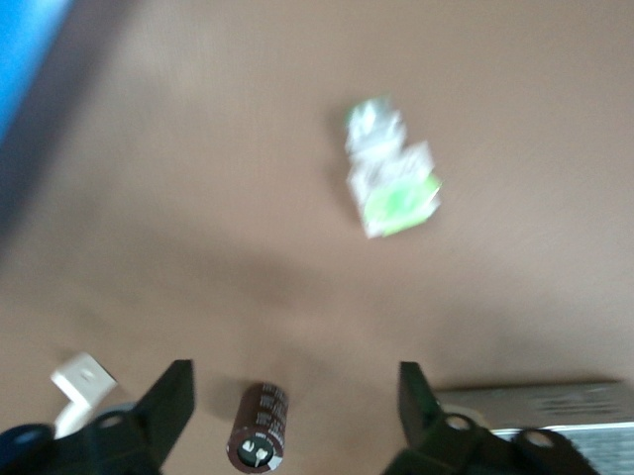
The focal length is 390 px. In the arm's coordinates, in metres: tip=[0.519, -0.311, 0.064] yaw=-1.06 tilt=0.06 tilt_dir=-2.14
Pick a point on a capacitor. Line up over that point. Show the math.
Capacitor: pixel (260, 441)
Spot straight below the gripper: (299, 330)
Offset right in the image ≈ -0.020 m
Offset up in the image ≈ -0.044 m
Image right, in the arm's axes = (cos(yaw), sin(yaw)) = (cos(-1.06), sin(-1.06)) = (0.489, -0.872)
Image up, in the arm's axes = (-sin(yaw), cos(yaw)) = (0.872, 0.489)
Move = offset right * image right + offset up * image up = -0.020 * (0.489, -0.872) + (-0.044) * (0.872, 0.489) = (-0.048, -0.004) m
Goal = tip + move = (0.519, -0.311) + (-0.048, -0.004) = (0.471, -0.315) m
Distance to move = sqrt((-0.048)^2 + (-0.004)^2) = 0.048 m
Lined up before moving (within 0.02 m)? 0.048 >= 0.02, so no
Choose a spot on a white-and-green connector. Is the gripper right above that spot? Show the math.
White-and-green connector: pixel (391, 181)
Spot straight below the gripper: (299, 330)
Offset right in the image ≈ 0.048 m
Offset up in the image ≈ 0.086 m
Image right, in the arm's axes = (cos(yaw), sin(yaw)) = (cos(-1.06), sin(-1.06)) = (0.489, -0.872)
Image up, in the arm's axes = (-sin(yaw), cos(yaw)) = (0.872, 0.489)
Move = offset right * image right + offset up * image up = 0.048 * (0.489, -0.872) + 0.086 * (0.872, 0.489) = (0.098, 0.000) m
Goal = tip + move = (0.519, -0.311) + (0.098, 0.000) = (0.617, -0.311) m
Distance to move = sqrt(0.098^2 + 0.000^2) = 0.098 m
Lined up (within 0.02 m)? 0.098 >= 0.02, so no
